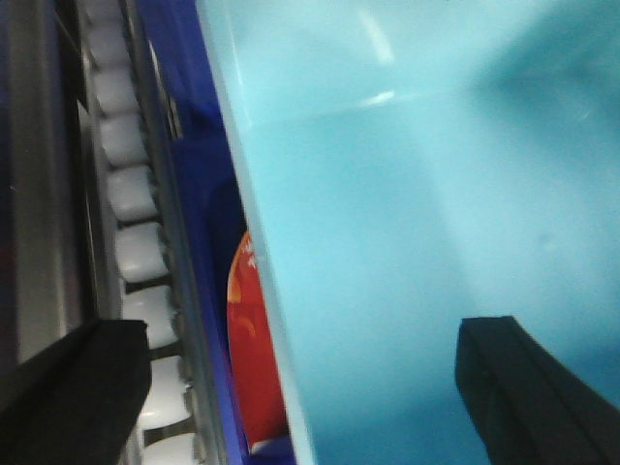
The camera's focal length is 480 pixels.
[request] depth of the spot at pixel x=546, y=144
(in cm) Use a full sentence.
[reply] The distance between the lens and the spot at pixel x=546, y=144 is 28.1 cm.
[request] From where this photo was taken, how far away is the spot at pixel x=308, y=191 (cm)? Use a full sentence.
[reply] From the viewpoint of this photo, the spot at pixel x=308, y=191 is 25.8 cm away.
[request] Find the depth of the spot at pixel x=406, y=442. (in cm) Use a full sentence.
[reply] From the lens, the spot at pixel x=406, y=442 is about 22.6 cm away.
[request] Looking at this photo, what's the depth of the spot at pixel x=534, y=207 (cm)? Use a full sentence.
[reply] The image puts the spot at pixel x=534, y=207 at a depth of 26.4 cm.
[request] Is distance camera to the spot at pixel x=463, y=210 smaller than 20 cm? Return a boolean.
[reply] False
[request] Distance, the spot at pixel x=534, y=207 to the spot at pixel x=406, y=272 (cm)? Use a full sentence.
[reply] The vector from the spot at pixel x=534, y=207 to the spot at pixel x=406, y=272 has a length of 8.3 cm.
